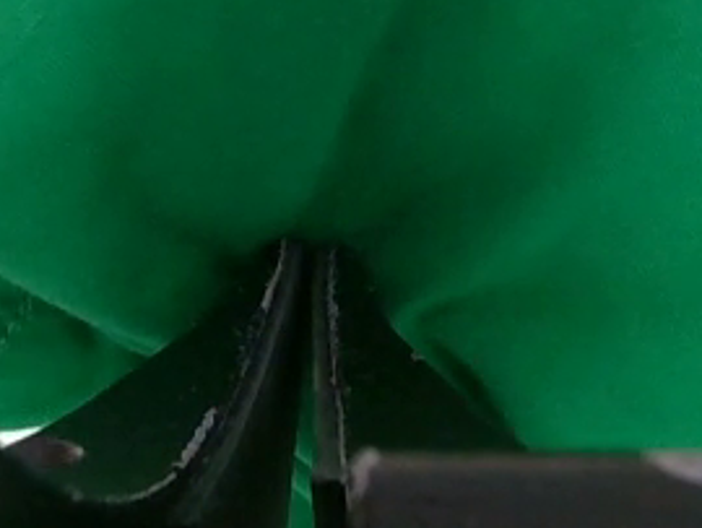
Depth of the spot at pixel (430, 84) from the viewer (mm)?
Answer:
134 mm.
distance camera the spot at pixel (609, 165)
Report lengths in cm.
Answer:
14.1 cm.
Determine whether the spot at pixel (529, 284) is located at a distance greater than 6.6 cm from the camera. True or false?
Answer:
True.
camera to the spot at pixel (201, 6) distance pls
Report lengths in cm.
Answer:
11.9 cm.
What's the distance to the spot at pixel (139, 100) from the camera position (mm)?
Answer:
123 mm.
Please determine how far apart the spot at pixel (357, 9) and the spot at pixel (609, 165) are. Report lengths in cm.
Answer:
4.2 cm.
